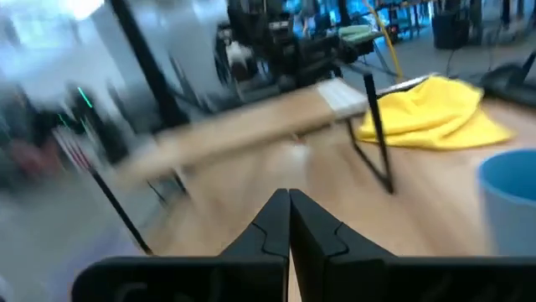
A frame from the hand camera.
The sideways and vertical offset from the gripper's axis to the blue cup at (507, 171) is 0.20 metres to the right and 0.04 metres down.
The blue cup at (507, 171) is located 0.24 metres from the end effector's fingertips.
